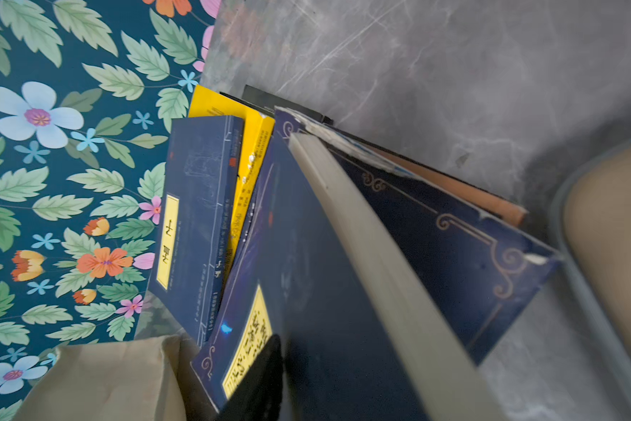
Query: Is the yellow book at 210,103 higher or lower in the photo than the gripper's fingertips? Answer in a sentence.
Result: The yellow book at 210,103 is higher in the photo.
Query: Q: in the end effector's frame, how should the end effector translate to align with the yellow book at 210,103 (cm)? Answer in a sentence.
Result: You'd go 11.2 centimeters left and 7.0 centimeters up.
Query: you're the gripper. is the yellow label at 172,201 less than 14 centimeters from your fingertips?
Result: No.
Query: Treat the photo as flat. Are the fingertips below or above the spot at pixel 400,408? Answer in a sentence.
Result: In the photo, the fingertips are above the spot at pixel 400,408.
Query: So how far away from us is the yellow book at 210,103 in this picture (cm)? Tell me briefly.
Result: Roughly 23.2 centimeters from the viewpoint.
